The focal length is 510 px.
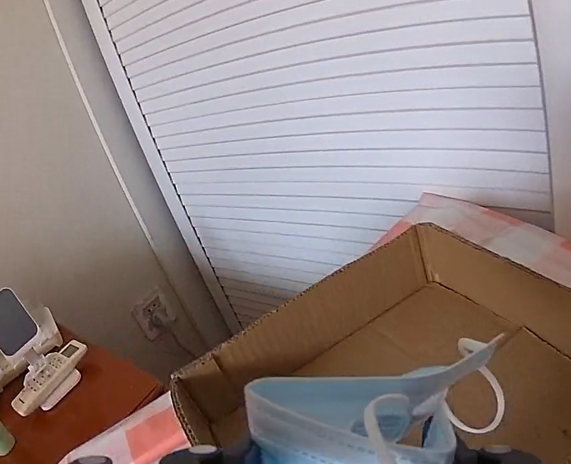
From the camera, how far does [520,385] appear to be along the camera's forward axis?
0.315 meters

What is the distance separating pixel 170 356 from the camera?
1.092 meters

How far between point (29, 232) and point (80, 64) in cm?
31.9

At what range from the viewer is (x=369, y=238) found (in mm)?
733

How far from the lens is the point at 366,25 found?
54.1 cm

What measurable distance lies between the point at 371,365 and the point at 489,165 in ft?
0.944

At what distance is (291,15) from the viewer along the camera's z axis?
596 mm

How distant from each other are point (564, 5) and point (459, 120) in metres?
0.198

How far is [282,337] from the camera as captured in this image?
399 millimetres

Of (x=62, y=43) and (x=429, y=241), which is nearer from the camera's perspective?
(x=429, y=241)

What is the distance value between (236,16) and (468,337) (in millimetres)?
516

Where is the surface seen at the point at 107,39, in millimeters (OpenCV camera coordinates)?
(-332, -360, 847)

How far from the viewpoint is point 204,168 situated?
894 millimetres

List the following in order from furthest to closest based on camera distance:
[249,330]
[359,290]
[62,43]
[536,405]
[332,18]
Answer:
1. [62,43]
2. [332,18]
3. [359,290]
4. [249,330]
5. [536,405]

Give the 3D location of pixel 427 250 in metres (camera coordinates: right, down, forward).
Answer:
(0.126, 0.015, 0.440)

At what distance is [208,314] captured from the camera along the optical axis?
1.141 meters

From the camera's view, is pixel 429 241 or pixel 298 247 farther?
pixel 298 247

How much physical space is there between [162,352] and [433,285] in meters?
0.779

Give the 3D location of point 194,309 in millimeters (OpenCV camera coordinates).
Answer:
(-208, 171, 1122)

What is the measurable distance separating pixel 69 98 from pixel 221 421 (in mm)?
726

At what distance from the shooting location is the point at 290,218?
2.702ft

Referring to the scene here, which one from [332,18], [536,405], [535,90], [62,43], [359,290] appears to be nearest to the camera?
[536,405]
